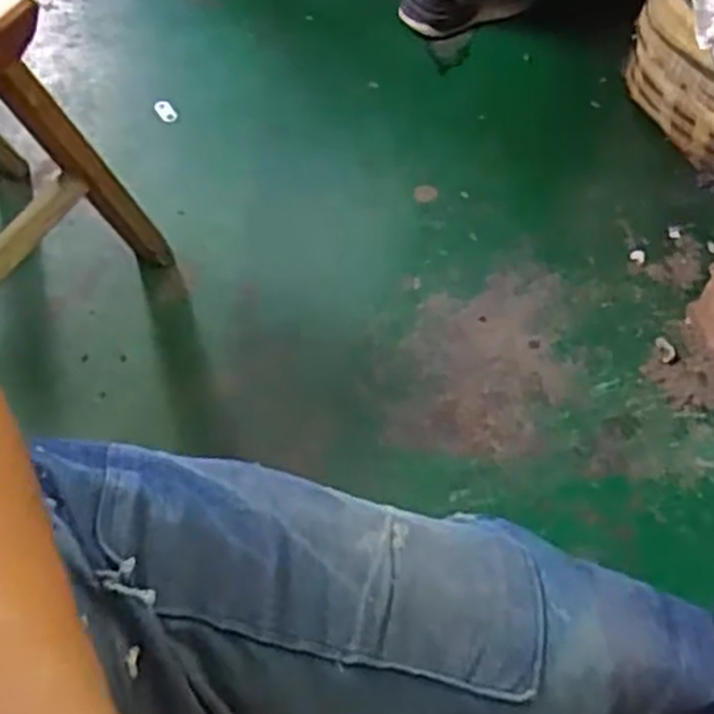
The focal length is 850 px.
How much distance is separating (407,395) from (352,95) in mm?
537

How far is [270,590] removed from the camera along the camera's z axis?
42.7cm

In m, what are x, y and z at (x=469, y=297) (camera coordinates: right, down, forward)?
(0.153, -0.084, 1.145)

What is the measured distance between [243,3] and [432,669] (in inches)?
49.66

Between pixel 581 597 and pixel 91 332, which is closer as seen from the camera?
pixel 581 597

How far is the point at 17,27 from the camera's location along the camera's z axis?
0.693 meters

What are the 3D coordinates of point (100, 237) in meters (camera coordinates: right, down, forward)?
(-0.359, -0.173, 1.223)

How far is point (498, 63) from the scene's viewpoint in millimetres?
1370

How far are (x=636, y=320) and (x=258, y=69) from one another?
2.370ft

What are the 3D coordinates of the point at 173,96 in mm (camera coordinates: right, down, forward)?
(-289, -412, 1319)

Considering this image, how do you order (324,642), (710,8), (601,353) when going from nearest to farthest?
(324,642) < (710,8) < (601,353)

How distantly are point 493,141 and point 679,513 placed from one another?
61.9cm

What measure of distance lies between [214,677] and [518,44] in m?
1.228

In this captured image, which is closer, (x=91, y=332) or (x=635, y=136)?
(x=91, y=332)

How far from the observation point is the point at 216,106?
132.2 centimetres

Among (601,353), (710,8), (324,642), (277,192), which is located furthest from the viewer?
(277,192)

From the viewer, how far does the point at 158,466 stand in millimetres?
462

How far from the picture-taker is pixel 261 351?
113.4cm

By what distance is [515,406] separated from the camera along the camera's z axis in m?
1.080

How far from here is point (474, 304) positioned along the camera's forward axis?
3.738ft

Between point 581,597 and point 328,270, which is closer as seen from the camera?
point 581,597

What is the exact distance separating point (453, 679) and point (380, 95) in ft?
3.537

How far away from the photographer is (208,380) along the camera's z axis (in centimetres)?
111.8
